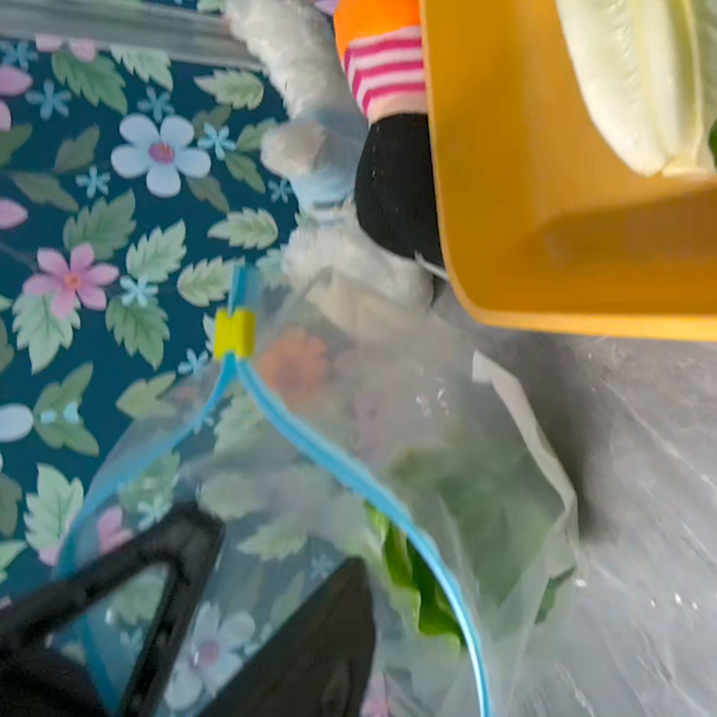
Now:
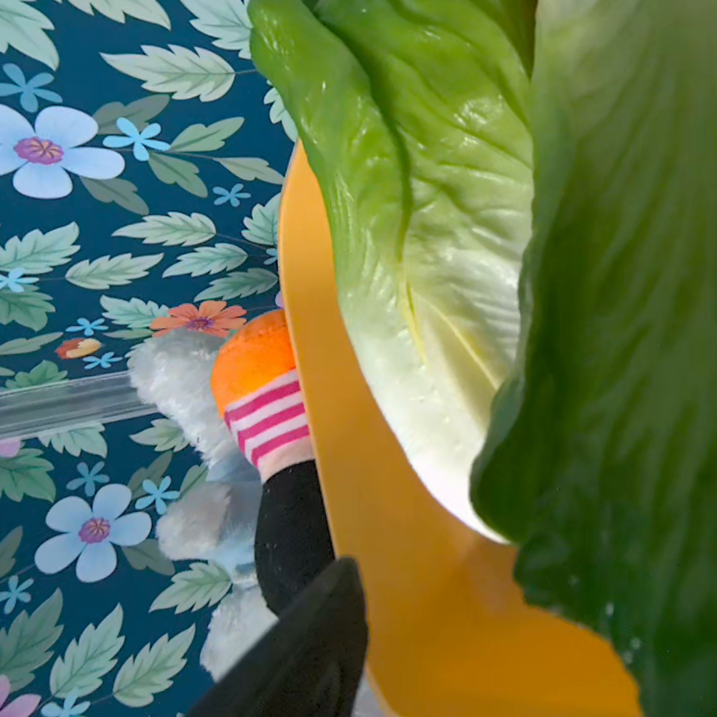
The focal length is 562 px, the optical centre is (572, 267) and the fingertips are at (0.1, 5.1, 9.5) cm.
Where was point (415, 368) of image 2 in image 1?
[606, 6]
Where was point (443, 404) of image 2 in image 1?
[626, 41]
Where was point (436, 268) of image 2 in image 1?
out of view
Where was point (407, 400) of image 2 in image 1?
[590, 33]
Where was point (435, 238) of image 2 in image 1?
out of view
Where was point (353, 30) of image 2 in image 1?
out of view
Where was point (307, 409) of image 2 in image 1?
[429, 62]
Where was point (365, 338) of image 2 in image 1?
out of view
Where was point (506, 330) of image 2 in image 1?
out of view
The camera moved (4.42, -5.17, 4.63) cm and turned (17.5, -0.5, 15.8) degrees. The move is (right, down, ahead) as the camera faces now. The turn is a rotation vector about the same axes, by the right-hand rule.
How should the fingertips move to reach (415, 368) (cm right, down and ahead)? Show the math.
In image 1: (606, 6)
Lens distortion: small, but non-square pixels can throw off triangulation
Estimated depth ≈ 14.9 cm
Right of the camera ≈ -4.2 cm
Down from the camera ≈ 2.5 cm
Offset = (right, down, depth) - fingertips = (-4.2, 2.5, 14.9) - (0.1, 5.1, 9.5) = (-4.3, -2.6, 5.4) cm
Between the fingers? no
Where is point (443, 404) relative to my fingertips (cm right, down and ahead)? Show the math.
In image 1: (626, 41)
Lens distortion: small, but non-square pixels can throw off triangulation
Estimated depth ≈ 14.6 cm
Right of the camera ≈ -3.3 cm
Down from the camera ≈ 3.4 cm
Offset = (right, down, depth) - fingertips = (-3.3, 3.4, 14.6) - (0.1, 5.1, 9.5) = (-3.4, -1.7, 5.1) cm
Between the fingers? no
